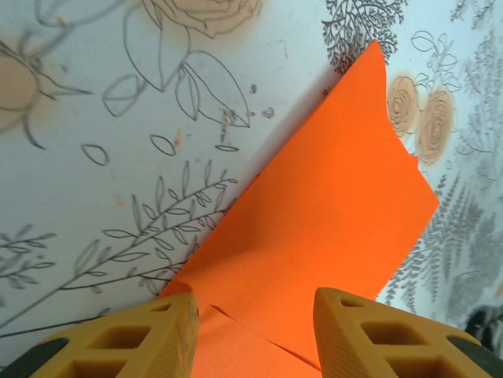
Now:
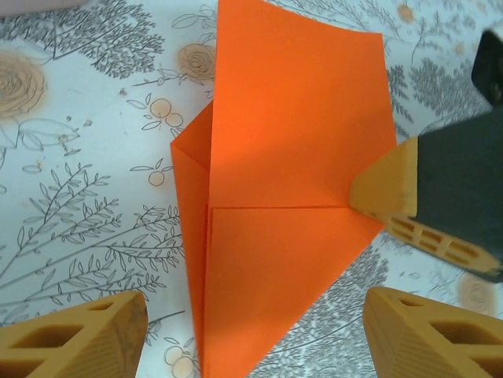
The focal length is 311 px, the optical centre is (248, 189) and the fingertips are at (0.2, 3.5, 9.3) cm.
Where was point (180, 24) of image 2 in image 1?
[417, 42]
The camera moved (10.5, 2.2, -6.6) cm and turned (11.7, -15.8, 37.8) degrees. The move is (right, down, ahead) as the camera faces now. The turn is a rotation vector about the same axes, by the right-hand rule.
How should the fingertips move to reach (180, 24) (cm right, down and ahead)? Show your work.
Same point in image 1: (417, 42)
Lens distortion: small
Without the rotation = (417, 42) rotated by (-11.7, 15.8, -37.8) degrees = (394, -5)
Shift in x = 394 − 180 = 214 px
Pixels from centre = 394 − 248 = 146 px
Depth = (focal length × move right − pixels from centre × move ahead) / shift = (311 × 10.5 − 146 × (-6.6)) / 214 = (3265.5 − (-963.6)) / 214 = 4229.1 / 214 = 19.8 cm
Right of the camera = (x − centre x) × depth / focal length = (180 − 248) × 19.8 / 311 = -4.3 cm
Down from the camera = (y − centre y) × depth / focal length = (24 − 189) × 19.8 / 311 = -10.5 cm
Offset = (right, down, depth) − fingertips = (-4.3, -10.5, 19.8) − (0.2, 3.5, 9.3) = (-4.5, -14.0, 10.5) cm
Would closing now pinch that exact spot? no
